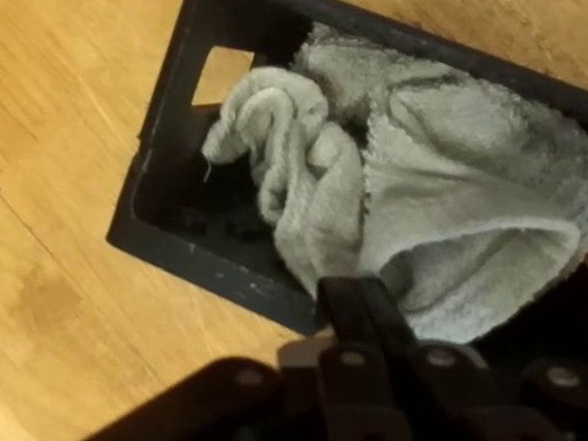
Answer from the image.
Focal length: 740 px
Tell me the distance from the camera to the spot at pixel (209,23). In inches, please.
about 7.7 in
Length of the straight line joining the spot at pixel (285,253) and the spot at pixel (209,23)? In inches, please.
about 2.6 in
Next, the distance between the spot at pixel (267,394) and the spot at pixel (455,298). In inches, please.
about 3.2 in
What's the depth of the spot at pixel (455,298) in this frame? In inches, please.
about 7.3 in
What is the distance between the camera and the spot at pixel (168,160)? In inches, please.
about 8.2 in
Compared with the spot at pixel (267,394), is the spot at pixel (482,315) farther from the camera?
yes
Camera distance of the spot at pixel (285,253)? In inches, please.
about 8.1 in
